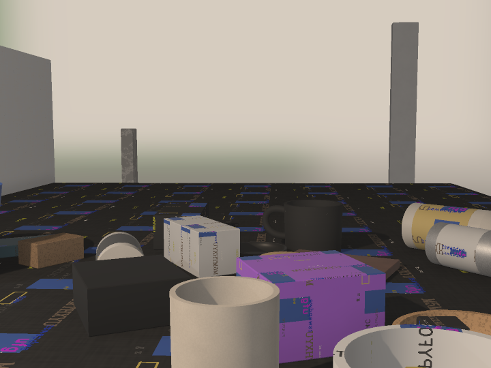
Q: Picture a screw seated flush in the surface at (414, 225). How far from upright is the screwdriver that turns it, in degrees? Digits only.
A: 79
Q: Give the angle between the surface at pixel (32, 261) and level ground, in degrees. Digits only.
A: 90
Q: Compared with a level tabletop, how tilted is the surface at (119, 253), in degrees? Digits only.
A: 90
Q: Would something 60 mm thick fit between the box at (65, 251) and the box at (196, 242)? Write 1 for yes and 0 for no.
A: 1
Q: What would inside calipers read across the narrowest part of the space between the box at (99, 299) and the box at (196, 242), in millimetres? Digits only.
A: 63
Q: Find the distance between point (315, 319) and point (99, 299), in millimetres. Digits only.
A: 172
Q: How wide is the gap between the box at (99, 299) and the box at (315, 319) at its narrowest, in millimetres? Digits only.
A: 39
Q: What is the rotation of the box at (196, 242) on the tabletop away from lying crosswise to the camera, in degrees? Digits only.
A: 62
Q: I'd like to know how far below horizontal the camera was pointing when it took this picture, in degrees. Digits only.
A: 6
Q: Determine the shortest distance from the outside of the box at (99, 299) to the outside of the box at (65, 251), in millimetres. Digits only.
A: 157
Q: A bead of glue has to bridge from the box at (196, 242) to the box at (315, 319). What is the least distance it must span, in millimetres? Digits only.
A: 159
